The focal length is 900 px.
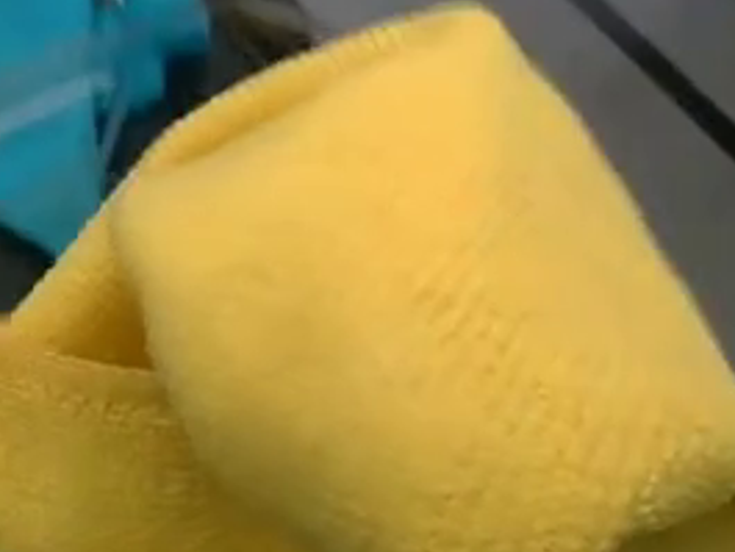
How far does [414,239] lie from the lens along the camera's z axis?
9.4 centimetres

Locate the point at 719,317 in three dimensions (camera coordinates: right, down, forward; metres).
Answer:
(0.550, 0.067, 1.402)

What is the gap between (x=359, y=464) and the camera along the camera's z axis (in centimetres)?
8.4

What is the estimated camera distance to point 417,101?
0.344 feet

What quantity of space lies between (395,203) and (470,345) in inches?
0.75

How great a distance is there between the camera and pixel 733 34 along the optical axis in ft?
5.857

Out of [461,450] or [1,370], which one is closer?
[461,450]

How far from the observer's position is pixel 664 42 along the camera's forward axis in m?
1.743

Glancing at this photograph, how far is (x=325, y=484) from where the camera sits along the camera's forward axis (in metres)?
0.085

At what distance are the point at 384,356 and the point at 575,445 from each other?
0.020m

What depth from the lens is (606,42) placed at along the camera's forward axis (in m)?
1.720

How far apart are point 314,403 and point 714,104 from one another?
1.732 m

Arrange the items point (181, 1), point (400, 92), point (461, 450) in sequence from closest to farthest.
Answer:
point (461, 450), point (400, 92), point (181, 1)

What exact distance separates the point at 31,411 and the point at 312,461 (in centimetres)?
4.2

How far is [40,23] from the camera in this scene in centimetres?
32.2

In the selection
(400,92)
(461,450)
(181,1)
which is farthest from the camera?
(181,1)

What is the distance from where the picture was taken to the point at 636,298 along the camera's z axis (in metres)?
0.095

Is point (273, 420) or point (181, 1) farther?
point (181, 1)

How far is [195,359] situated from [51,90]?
0.257 metres

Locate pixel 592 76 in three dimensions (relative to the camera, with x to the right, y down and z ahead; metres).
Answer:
(0.405, -0.356, 1.663)

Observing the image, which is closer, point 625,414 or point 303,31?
point 625,414

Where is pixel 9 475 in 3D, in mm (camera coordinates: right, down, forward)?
(-44, 25, 110)
